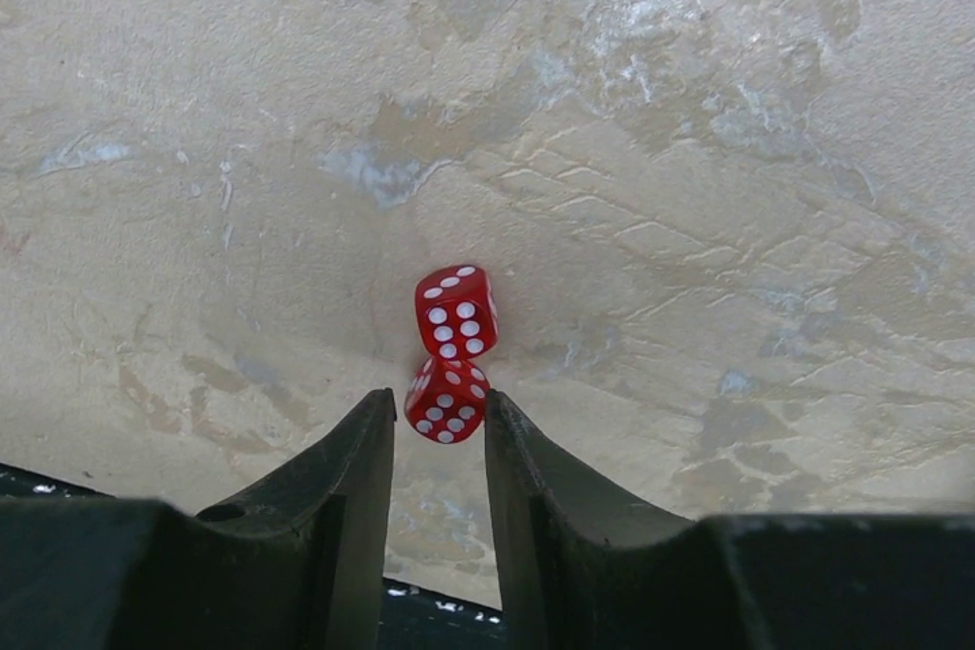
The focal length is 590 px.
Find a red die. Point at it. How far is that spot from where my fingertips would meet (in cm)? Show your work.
Where the fingertips would meet: at (435, 437), depth ≈ 14.8 cm
Red die: at (454, 291), depth ≈ 13.4 cm
Ahead = object depth - fingertip depth = 13.4 - 14.8 = -1.4 cm
Right of the fingertips ≈ 0.4 cm
Down from the fingertips ≈ -3.6 cm
Distance = √(ahead² + right² + down²) = √((-1.4)² + 0.4² + (-3.6)²) = 3.9 cm
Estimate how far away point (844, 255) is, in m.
0.140
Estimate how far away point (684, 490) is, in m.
0.183
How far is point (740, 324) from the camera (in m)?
0.152
